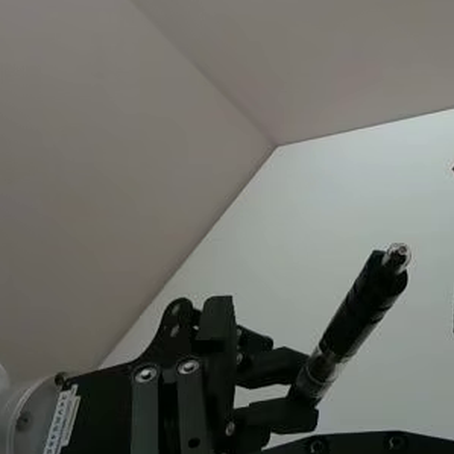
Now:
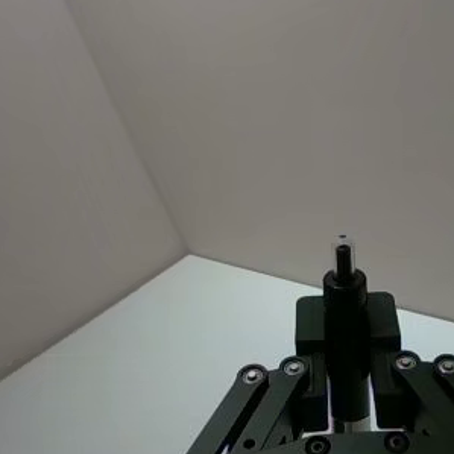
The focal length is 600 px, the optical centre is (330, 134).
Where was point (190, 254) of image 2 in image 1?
[278, 146]
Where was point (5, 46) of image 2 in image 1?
[48, 7]
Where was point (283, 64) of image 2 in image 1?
out of view
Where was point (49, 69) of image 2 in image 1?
[93, 16]
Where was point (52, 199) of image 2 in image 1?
[141, 131]
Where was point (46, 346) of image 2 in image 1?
[184, 257]
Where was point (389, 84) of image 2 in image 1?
out of view
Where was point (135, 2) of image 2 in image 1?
out of view
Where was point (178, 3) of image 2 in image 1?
out of view
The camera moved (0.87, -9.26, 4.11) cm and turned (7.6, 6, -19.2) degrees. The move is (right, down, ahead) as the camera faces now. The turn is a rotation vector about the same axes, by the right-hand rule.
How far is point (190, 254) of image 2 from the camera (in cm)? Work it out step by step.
Match in image 1: (278, 146)
Lens distortion: small
Corrected for the turn = (278, 146) rotated by (-7.6, -6, 19.2) degrees = (200, 197)
Shift in y = 197 − 254 = -57 px
Pixels from centre = 197 − 134 = 63 px
Depth = (focal length × move down − pixels from centre × move ahead) / shift = (600 × (-9.26) − 63 × 4.11) / (-57) = (-5556 − 258.93) / (-57) = -5814.93 / (-57) = 102.0 cm
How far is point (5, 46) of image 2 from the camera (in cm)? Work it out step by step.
Match in image 1: (48, 7)
Lens distortion: small
Corrected for the turn = (48, 7) rotated by (-7.6, -6, 19.2) degrees = (25, -15)
Shift in y = -15 − 46 = -61 px
Pixels from centre = -15 − 134 = -149 px
Depth = (focal length × move down − pixels from centre × move ahead) / shift = (600 × (-9.26) − (-149) × 4.11) / (-61) = (-5556 − (-612.39)) / (-61) = -4943.61 / (-61) = 81.0 cm
